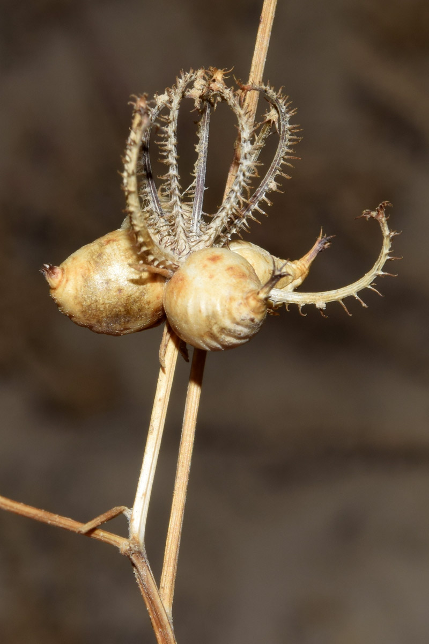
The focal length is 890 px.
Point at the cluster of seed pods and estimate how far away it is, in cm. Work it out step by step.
Pixel: (193, 238)
Opposite edges: (116, 334), (288, 104)
Apparent size = √((288 - 116)² + (334 - 104)²) = 287 px
Physical size ≈ 1.7 cm
Depth = focal length × physical size / apparent size = 890 × 1.7 / 287 = 5.3 cm
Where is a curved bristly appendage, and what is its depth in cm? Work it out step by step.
Pixel: (171, 162)
Opposite edges: (177, 256), (182, 72)
Apparent size = √((182 - 177)² + (256 - 72)²) = 184 px
Physical size ≈ 1.1 cm
Depth = focal length × physical size / apparent size = 890 × 1.1 / 184 = 5.3 cm
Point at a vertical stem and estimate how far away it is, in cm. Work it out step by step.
Pixel: (180, 480)
Opposite edges: (167, 613), (200, 350)
Apparent size = √((200 - 167)² + (613 - 350)²) = 265 px
Physical size ≈ 1.7 cm
Depth = focal length × physical size / apparent size = 890 × 1.7 / 265 = 5.7 cm
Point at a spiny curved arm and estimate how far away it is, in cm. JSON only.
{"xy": [132, 191], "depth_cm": 4.9}
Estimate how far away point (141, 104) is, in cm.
4.7
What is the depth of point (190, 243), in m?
0.05
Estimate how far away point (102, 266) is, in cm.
5.3
